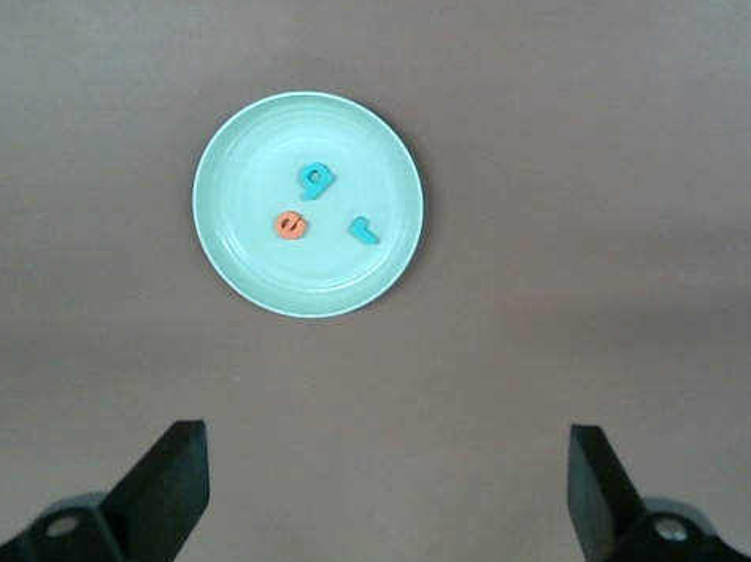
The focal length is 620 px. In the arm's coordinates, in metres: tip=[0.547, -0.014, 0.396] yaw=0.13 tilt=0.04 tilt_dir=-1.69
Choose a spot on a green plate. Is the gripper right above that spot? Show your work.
Green plate: pixel (240, 259)
Spot straight below the gripper: (421, 218)
Error right in the image ≈ -0.164 m
Error up in the image ≈ -0.037 m
Image right, in the arm's axes = (cos(yaw), sin(yaw)) = (cos(0.13), sin(0.13)) = (0.992, 0.130)
Image up, in the arm's axes = (-sin(yaw), cos(yaw)) = (-0.130, 0.992)
Move = error right × image right + error up × image up = -0.164 × (0.992, 0.130) + (-0.037) × (-0.130, 0.992) = (-0.158, -0.058) m
Target = tip + move = (0.547, -0.014) + (-0.158, -0.058) = (0.389, -0.072) m
Distance to move = √((-0.158)² + (-0.058)²) = 0.168 m
Lined up (within 0.02 m)? 0.168 ≥ 0.02, so no
